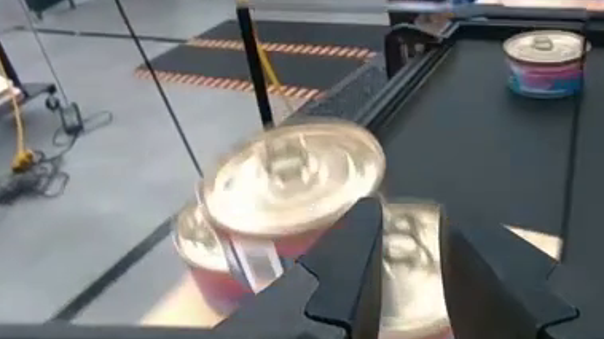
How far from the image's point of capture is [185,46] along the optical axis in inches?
139.66

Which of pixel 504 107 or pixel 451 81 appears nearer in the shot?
pixel 504 107

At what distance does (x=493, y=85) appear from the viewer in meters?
0.55

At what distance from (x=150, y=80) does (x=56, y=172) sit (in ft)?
3.09

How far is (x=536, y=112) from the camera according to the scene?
19.29 inches

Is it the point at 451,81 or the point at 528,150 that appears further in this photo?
the point at 451,81

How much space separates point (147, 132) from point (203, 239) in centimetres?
240.6

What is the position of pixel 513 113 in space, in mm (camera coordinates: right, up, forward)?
(212, 56, 495)

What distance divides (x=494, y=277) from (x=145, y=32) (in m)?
4.25

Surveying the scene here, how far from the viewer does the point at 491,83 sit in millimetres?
555

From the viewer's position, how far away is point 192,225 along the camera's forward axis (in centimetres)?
30.1

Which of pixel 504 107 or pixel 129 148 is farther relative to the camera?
pixel 129 148

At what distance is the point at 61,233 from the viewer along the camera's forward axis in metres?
2.01

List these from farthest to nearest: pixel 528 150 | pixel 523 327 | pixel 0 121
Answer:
pixel 0 121, pixel 528 150, pixel 523 327

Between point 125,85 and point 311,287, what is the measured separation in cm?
332.3

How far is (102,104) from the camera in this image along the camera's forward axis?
297.7 cm

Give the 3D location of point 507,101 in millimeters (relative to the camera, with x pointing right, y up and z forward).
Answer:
(216, 72, 518)

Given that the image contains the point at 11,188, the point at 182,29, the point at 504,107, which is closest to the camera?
the point at 504,107

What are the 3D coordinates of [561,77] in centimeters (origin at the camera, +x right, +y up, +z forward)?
(26.3, 9.3, 49.1)

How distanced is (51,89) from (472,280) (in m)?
3.30

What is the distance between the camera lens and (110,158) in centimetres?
243.2

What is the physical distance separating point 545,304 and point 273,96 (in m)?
2.59

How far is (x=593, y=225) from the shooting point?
0.35 meters
